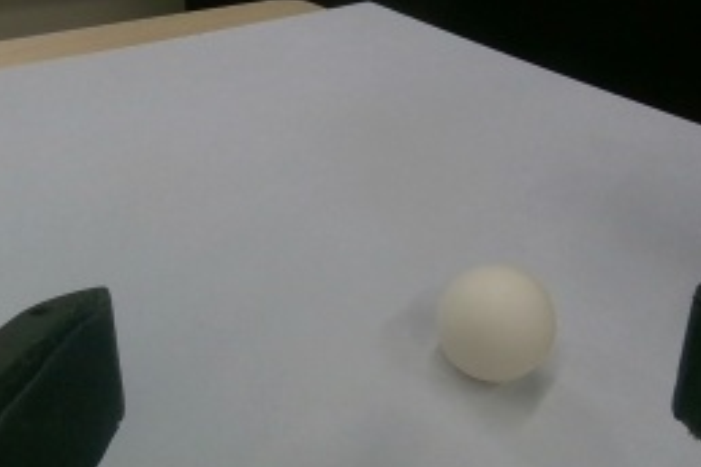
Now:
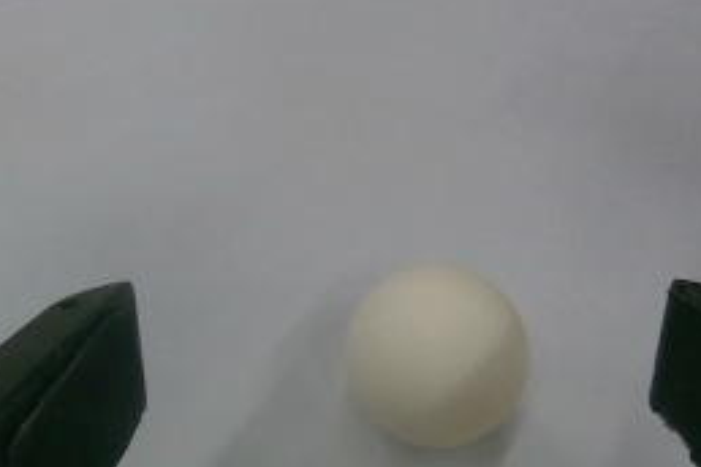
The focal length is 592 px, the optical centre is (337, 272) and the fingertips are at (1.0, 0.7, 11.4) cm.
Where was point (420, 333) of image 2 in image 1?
[488, 299]
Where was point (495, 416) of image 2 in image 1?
[533, 362]
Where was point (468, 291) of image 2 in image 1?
[519, 280]
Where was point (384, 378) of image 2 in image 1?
[463, 327]
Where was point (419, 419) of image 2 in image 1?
[484, 355]
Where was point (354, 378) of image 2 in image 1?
[443, 331]
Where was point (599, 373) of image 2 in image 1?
[610, 367]
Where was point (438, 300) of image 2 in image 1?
[500, 283]
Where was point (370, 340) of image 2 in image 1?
[456, 304]
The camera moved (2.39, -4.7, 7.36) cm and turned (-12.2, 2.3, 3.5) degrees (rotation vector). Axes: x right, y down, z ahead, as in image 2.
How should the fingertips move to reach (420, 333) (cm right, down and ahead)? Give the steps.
In image 1: (488, 299)
Lens distortion: small
Corrected for the turn = (488, 299) rotated by (12.2, -2.3, -3.5) degrees = (462, 164)
Parallax in y = 164 - 333 = -169 px
Pixels from centre = 164 - 272 = -108 px
Depth = (focal length × move down - pixels from centre × move ahead) / parallax = (592 × (-4.7) - (-108) × 7.36) / (-169) = (-2782.4 - (-794.88)) / (-169) = -1987.52 / (-169) = 11.8 cm
Right of the camera = (x - centre x) × depth / focal length = (420 - 337) × 11.8 / 592 = 1.7 cm
Down from the camera = (y - centre y) × depth / focal length = (333 - 272) × 11.8 / 592 = 1.2 cm
Offset = (right, down, depth) - fingertips = (1.7, 1.2, 11.8) - (1.0, 0.7, 11.4) = (0.7, 0.5, 0.4) cm
Between the fingers? yes
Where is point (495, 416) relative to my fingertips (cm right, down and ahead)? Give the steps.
In image 1: (533, 362)
Lens distortion: small
Corrected for the turn = (533, 362) rotated by (12.2, -2.3, -3.5) degrees = (507, 224)
Parallax in y = 224 - 416 = -192 px
Pixels from centre = 224 - 272 = -48 px
Depth = (focal length × move down - pixels from centre × move ahead) / parallax = (592 × (-4.7) - (-48) × 7.36) / (-192) = (-2782.4 - (-353.28)) / (-192) = -2429.12 / (-192) = 12.7 cm
Right of the camera = (x - centre x) × depth / focal length = (495 - 337) × 12.7 / 592 = 3.4 cm
Down from the camera = (y - centre y) × depth / focal length = (416 - 272) × 12.7 / 592 = 3.1 cm
Offset = (right, down, depth) - fingertips = (3.4, 3.1, 12.7) - (1.0, 0.7, 11.4) = (2.4, 2.4, 1.3) cm
Between the fingers? no
